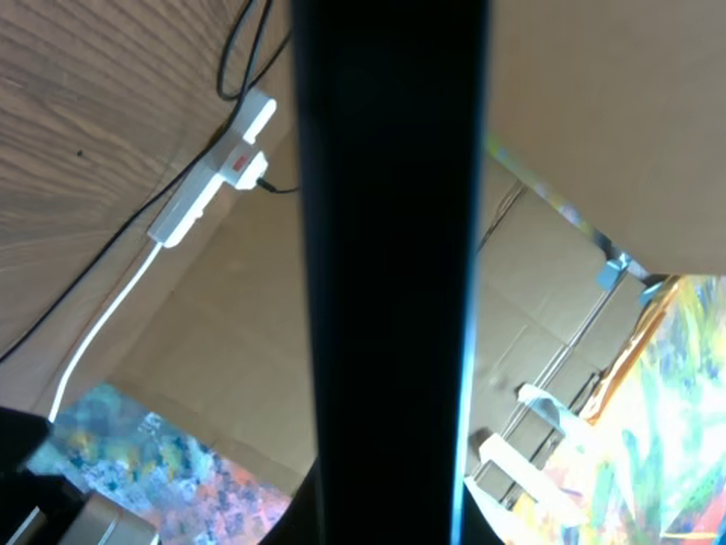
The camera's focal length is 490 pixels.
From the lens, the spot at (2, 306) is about 363 mm away.
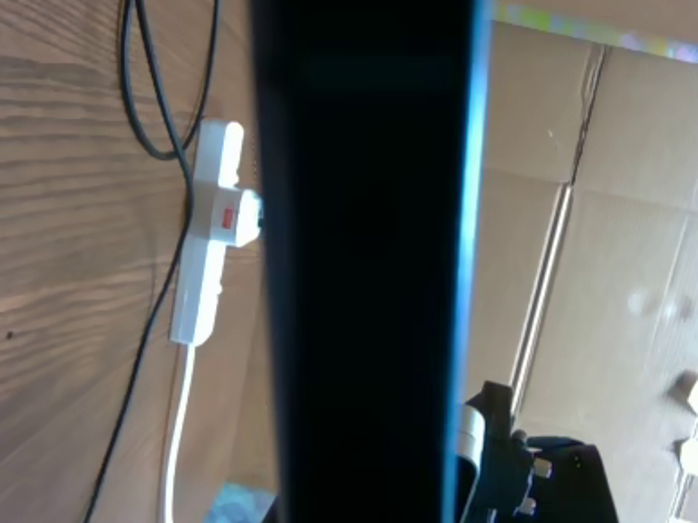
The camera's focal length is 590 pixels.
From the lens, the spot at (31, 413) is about 330 mm away.
